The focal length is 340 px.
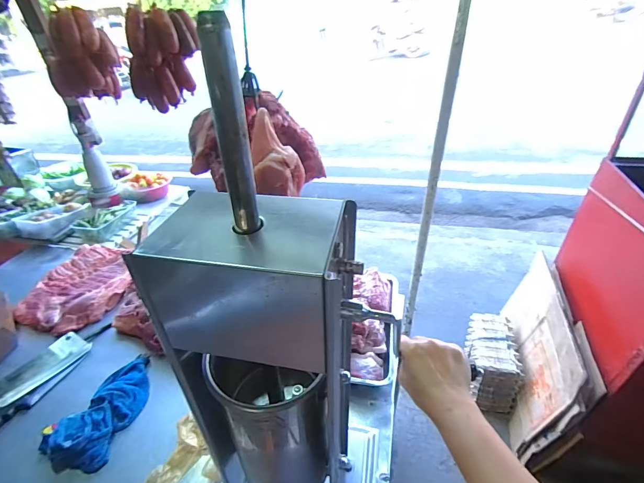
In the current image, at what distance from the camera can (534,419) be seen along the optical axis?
1.260 metres

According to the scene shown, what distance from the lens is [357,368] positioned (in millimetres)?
828

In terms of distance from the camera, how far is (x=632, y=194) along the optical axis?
105.0 centimetres

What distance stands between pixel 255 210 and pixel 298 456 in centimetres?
40.4

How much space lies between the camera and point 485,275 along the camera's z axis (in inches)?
85.95

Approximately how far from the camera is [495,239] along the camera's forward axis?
2447mm

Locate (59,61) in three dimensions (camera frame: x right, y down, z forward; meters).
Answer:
(-0.491, -0.336, 0.614)

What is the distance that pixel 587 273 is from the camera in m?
1.242

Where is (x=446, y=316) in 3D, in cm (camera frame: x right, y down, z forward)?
(68.8, 41.4, 192.8)

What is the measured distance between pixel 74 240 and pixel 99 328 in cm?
61.0

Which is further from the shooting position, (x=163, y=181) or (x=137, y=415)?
(x=163, y=181)

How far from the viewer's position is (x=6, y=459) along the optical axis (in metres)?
0.758

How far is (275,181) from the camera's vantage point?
0.615 metres

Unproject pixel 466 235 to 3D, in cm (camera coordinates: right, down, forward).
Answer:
(103.6, -4.4, 250.2)

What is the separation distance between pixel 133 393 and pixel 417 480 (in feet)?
3.425

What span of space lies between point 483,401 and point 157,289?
1.529 meters

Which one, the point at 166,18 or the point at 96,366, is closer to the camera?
the point at 166,18

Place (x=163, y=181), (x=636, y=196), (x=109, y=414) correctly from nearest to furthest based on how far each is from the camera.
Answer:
(x=109, y=414), (x=636, y=196), (x=163, y=181)

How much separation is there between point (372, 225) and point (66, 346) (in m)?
2.147

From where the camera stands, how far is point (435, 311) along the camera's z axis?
1945mm

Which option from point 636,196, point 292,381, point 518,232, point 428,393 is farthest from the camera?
point 518,232

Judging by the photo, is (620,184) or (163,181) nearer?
(620,184)

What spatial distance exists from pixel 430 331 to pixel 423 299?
21.2 cm
